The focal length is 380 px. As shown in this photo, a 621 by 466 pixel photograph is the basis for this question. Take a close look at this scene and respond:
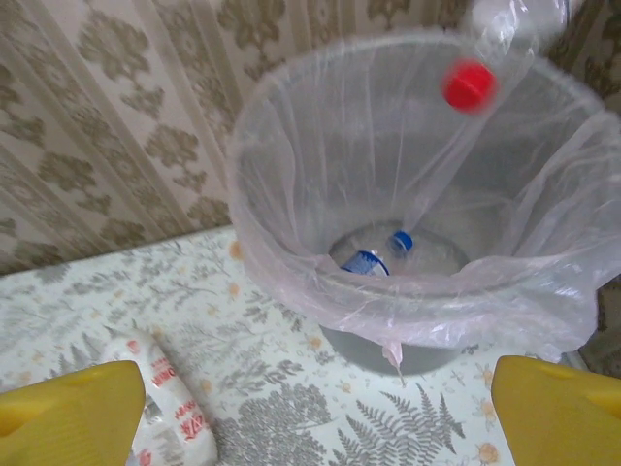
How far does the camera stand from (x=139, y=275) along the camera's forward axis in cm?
57.3

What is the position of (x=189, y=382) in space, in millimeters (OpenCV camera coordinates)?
(-156, 189, 474)

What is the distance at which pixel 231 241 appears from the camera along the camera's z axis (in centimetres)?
58.6

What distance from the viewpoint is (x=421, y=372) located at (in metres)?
0.444

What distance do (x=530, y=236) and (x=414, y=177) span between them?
17.7cm

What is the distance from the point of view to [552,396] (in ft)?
0.237

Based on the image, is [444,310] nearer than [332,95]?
Yes

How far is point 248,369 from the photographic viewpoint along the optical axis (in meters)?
0.474

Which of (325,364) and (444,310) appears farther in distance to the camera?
(325,364)

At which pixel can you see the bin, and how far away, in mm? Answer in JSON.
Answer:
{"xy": [291, 262], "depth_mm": 221}

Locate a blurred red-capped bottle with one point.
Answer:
[469, 85]

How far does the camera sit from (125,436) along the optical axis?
8.6cm

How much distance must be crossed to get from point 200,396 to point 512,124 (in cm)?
45.5

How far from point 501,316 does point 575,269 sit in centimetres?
4.6

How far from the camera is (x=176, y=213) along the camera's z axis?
0.584 metres

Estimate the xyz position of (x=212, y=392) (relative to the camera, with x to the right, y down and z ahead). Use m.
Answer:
(-0.124, 0.197, 0.464)

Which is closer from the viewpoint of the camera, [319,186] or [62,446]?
[62,446]

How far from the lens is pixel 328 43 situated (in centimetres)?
41.3

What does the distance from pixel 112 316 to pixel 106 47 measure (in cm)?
35.7

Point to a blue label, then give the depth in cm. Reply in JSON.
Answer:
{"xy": [374, 260], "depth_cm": 50.6}
